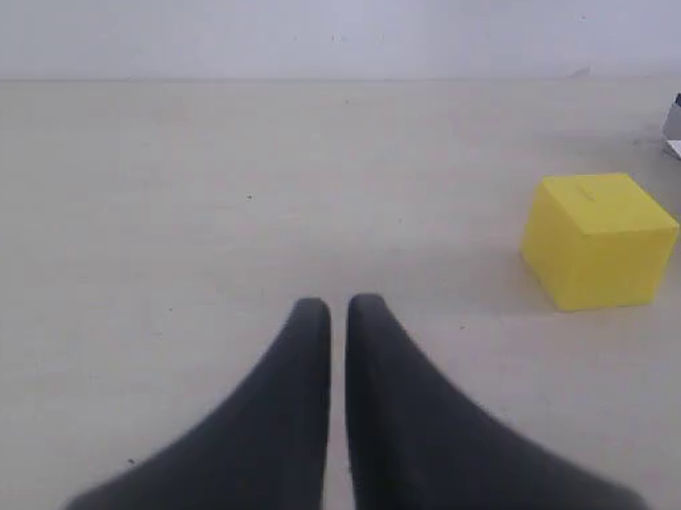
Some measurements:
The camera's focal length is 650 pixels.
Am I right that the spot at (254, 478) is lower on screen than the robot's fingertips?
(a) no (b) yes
(b)
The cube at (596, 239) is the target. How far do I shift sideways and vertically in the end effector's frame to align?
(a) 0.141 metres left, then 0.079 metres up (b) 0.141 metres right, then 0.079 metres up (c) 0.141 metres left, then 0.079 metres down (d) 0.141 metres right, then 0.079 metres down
(d)
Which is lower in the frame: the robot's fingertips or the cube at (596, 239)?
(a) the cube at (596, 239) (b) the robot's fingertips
(b)
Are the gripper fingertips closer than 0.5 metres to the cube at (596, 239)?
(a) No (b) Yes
(b)
